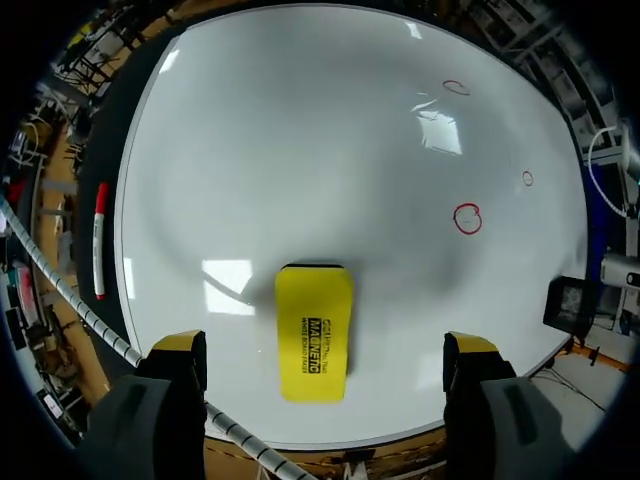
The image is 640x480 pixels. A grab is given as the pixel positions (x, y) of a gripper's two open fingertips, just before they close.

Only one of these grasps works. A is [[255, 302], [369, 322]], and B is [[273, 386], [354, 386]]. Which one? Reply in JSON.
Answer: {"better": "A", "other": "off_balance"}

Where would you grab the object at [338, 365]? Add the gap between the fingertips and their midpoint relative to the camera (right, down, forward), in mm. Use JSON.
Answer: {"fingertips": [[266, 333], [357, 335]], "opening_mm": 71, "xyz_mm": [-10, 70, 151]}

